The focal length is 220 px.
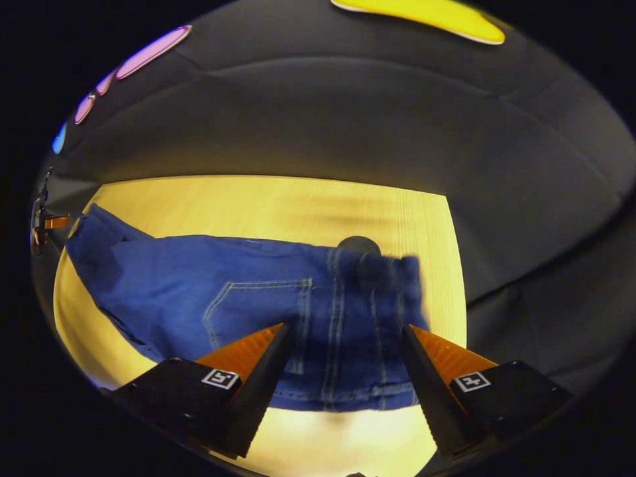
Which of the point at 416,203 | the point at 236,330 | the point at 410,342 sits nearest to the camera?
the point at 410,342

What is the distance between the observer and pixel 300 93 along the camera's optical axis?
149mm

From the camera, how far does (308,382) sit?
5.50 inches

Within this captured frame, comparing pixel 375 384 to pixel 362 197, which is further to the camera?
pixel 362 197

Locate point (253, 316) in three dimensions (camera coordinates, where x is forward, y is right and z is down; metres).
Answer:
(0.183, -0.063, 0.083)

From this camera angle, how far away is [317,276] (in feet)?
0.652

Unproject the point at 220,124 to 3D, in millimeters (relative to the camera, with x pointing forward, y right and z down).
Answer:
(188, -112, -143)

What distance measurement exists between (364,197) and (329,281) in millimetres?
124

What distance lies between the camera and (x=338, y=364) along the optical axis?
152 mm

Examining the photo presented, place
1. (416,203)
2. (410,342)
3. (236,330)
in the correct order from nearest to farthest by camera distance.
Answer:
(410,342) → (236,330) → (416,203)

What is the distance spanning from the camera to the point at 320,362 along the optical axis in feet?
0.505

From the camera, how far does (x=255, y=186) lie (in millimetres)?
264

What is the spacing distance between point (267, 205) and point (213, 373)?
21.4 cm

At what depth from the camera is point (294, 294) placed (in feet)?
0.629

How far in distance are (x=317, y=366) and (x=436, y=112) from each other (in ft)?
0.905

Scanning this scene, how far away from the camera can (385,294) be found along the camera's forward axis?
0.605ft

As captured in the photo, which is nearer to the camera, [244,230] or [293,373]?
[293,373]

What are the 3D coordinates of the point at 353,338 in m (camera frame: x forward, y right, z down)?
(0.166, 0.030, 0.100)

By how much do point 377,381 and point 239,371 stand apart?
121mm

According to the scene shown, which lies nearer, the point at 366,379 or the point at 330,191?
the point at 366,379

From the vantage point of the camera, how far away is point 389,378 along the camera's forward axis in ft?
0.445

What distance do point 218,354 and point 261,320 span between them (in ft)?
0.277

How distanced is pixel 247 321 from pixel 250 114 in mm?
232
